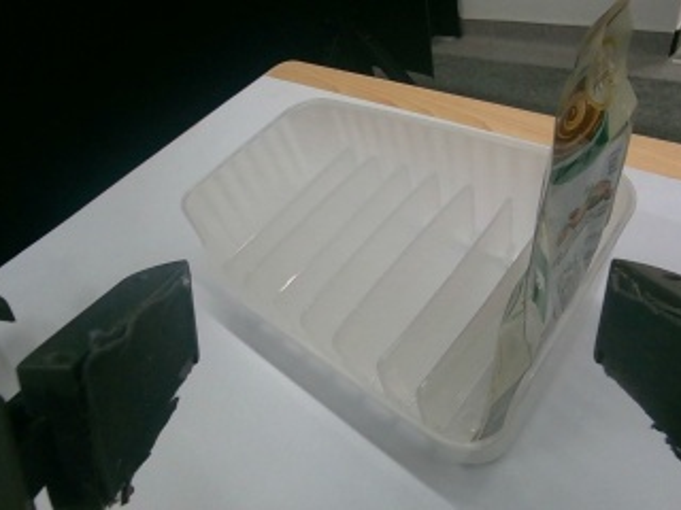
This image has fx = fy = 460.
Q: Give me the depth of the printed packet near (579, 202). Round it.
A: Around 18 cm.
Q: Give me the depth of the spot at pixel (452, 37). Round it.
A: Around 185 cm.
Q: Give me the depth of the spot at pixel (111, 56). Round it.
A: Around 104 cm.
Q: Give me the depth of the spot at pixel (271, 440). Round it.
A: Around 27 cm.
Q: Give me the depth of the spot at pixel (650, 457). Round it.
A: Around 21 cm.
Q: Give me the depth of the spot at pixel (396, 198). Round it.
A: Around 31 cm.
